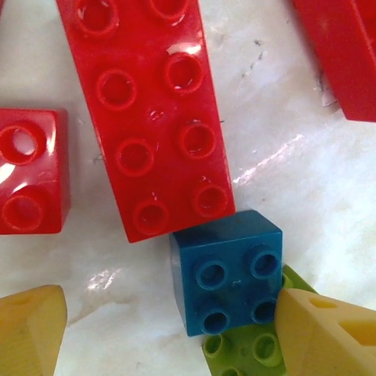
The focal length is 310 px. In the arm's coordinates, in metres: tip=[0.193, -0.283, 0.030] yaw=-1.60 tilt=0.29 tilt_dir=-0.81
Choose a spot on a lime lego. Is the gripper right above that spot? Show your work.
Lime lego: at (248, 353)
Going straight down, the gripper lands at: (164, 282)
Gap right in the image ≈ 0.025 m
Gap up in the image ≈ -0.019 m
Image right, in the arm's axes = (cos(yaw), sin(yaw)) = (cos(-1.60), sin(-1.60)) = (-0.029, -1.000)
Image up, in the arm's axes = (-sin(yaw), cos(yaw)) = (1.000, -0.029)
Move = gap right × image right + gap up × image up = 0.025 × (-0.029, -1.000) + (-0.019) × (1.000, -0.029) = (-0.020, -0.024) m
Target = tip + move = (0.193, -0.283) + (-0.020, -0.024) = (0.173, -0.307) m
Distance to move = √((-0.020)² + (-0.024)²) = 0.031 m
Lined up (within 0.02 m)? 0.031 ≥ 0.02, so no
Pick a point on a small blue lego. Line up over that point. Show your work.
Small blue lego: at (227, 270)
Going straight down, the gripper lands at: (164, 282)
Gap right in the image ≈ 0.016 m
Gap up in the image ≈ 0.011 m
Image right, in the arm's axes = (cos(yaw), sin(yaw)) = (cos(-1.60), sin(-1.60)) = (-0.029, -1.000)
Image up, in the arm's axes = (-sin(yaw), cos(yaw)) = (1.000, -0.029)
Move = gap right × image right + gap up × image up = 0.016 × (-0.029, -1.000) + 0.011 × (1.000, -0.029) = (0.011, -0.016) m
Target = tip + move = (0.193, -0.283) + (0.011, -0.016) = (0.204, -0.299) m
Distance to move = √(0.011² + (-0.016)²) = 0.019 m
Lined up to begin with (within 0.02 m)? 0.019 < 0.02, so yes
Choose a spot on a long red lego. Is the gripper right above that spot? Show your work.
Long red lego: at (146, 109)
Going straight down, the gripper lands at: (164, 282)
Gap right in the image ≈ -0.008 m
Gap up in the image ≈ 0.057 m
Image right, in the arm's axes = (cos(yaw), sin(yaw)) = (cos(-1.60), sin(-1.60)) = (-0.029, -1.000)
Image up, in the arm's axes = (-sin(yaw), cos(yaw)) = (1.000, -0.029)
Move = gap right × image right + gap up × image up = -0.008 × (-0.029, -1.000) + 0.057 × (1.000, -0.029) = (0.057, 0.006) m
Target = tip + move = (0.193, -0.283) + (0.057, 0.006) = (0.250, -0.277) m
Distance to move = √(0.057² + 0.006²) = 0.057 m
Lined up (within 0.02 m)? 0.057 ≥ 0.02, so no
